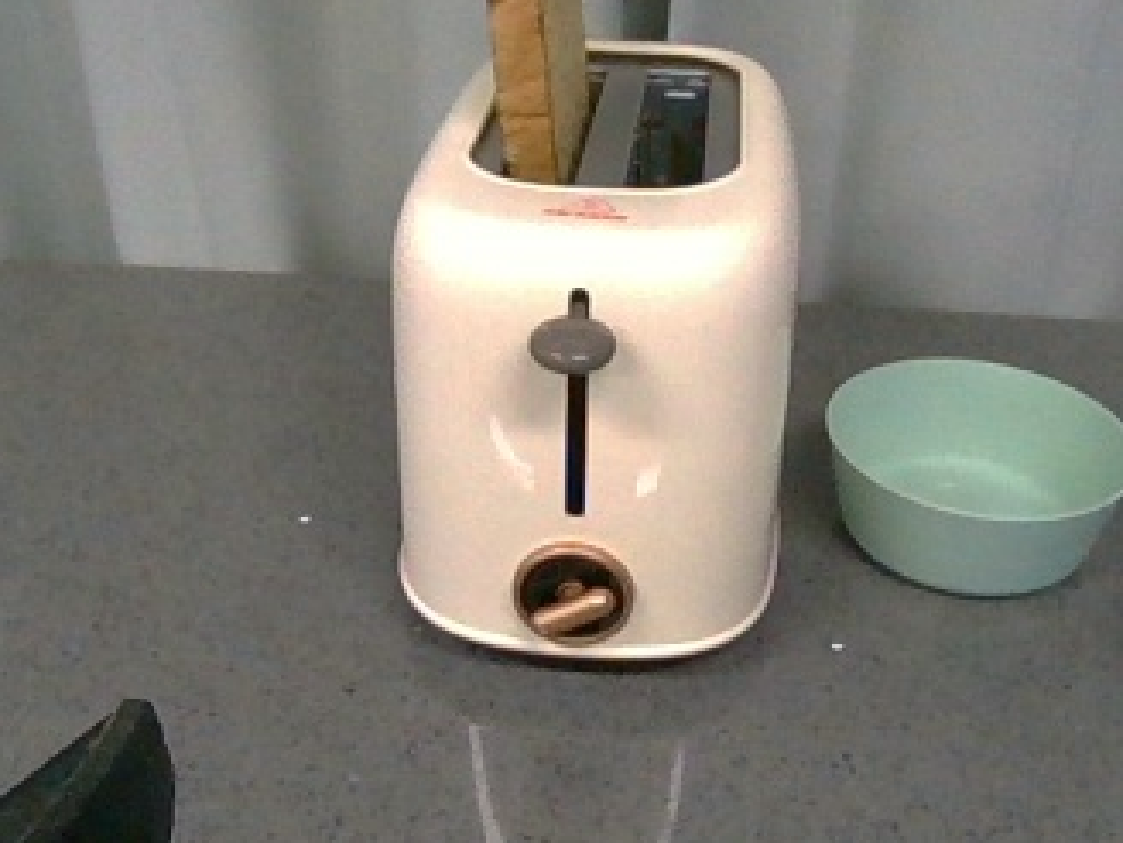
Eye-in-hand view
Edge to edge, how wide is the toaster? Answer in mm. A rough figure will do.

About 121 millimeters

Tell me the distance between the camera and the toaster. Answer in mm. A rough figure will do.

About 383 millimeters

